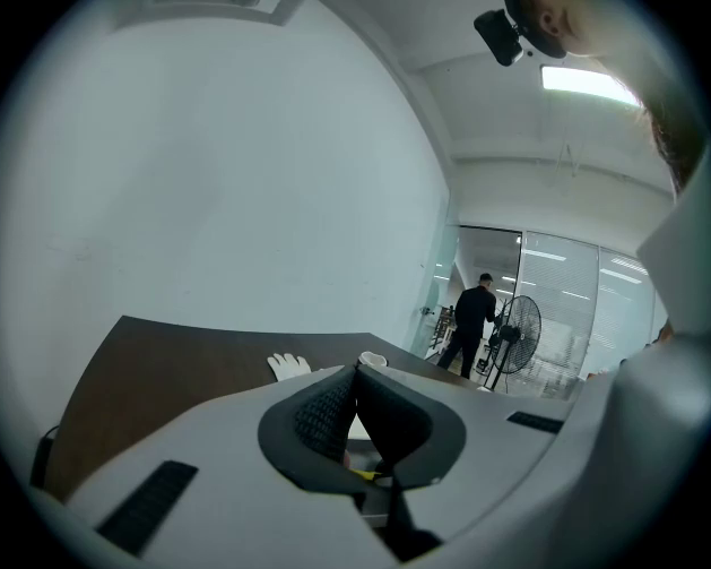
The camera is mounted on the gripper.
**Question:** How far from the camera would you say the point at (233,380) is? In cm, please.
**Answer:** Roughly 32.6cm.

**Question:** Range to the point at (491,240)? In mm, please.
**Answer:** Roughly 2210mm.

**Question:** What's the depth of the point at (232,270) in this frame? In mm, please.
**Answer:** Roughly 516mm.

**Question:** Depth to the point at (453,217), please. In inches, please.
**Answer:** Roughly 82.8in.

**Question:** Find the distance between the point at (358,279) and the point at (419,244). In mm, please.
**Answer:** Roughly 853mm.

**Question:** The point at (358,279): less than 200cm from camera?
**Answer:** Yes.

